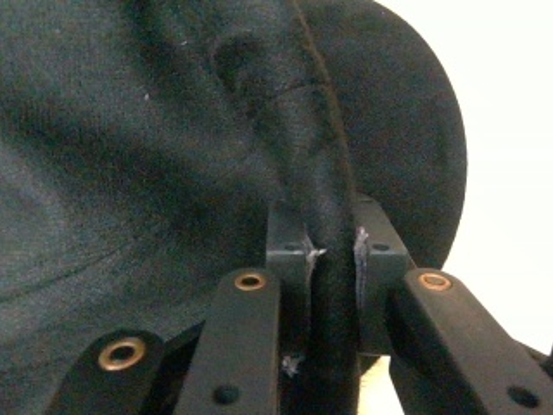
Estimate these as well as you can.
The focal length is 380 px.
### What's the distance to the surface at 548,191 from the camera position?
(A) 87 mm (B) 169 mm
(B)

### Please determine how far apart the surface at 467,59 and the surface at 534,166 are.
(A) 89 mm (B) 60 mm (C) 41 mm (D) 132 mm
(B)

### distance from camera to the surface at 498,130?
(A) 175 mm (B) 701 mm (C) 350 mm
(A)

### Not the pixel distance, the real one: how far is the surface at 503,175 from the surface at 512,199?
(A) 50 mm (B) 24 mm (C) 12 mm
(C)

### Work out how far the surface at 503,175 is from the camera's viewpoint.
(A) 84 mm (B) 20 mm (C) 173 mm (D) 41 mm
(C)

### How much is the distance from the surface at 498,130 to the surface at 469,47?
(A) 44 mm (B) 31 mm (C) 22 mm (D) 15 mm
(A)

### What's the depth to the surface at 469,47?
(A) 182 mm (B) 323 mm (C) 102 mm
(A)

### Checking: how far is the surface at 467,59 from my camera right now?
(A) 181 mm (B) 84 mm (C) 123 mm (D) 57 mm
(A)

